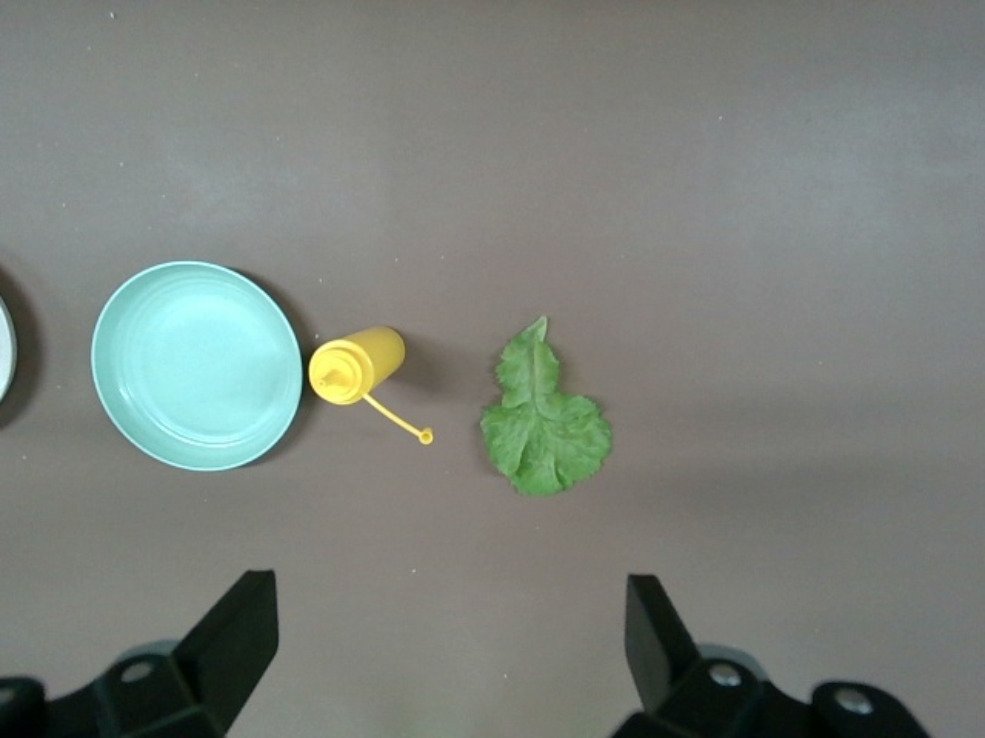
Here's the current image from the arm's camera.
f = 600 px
How far should I advance the hand so its fingertips are level with the yellow squeeze bottle? (Unit: meters) Answer: 0.259
How should I move, left or right, to get my gripper in line with the green lettuce leaf? Answer: right
need to line up on the yellow squeeze bottle, how much each way
(Unit: meters) Answer: left by 0.091 and up by 0.032
Would a 0.3m advance of the TCP along its approach vector fall short of the green lettuce leaf? Answer: Yes.
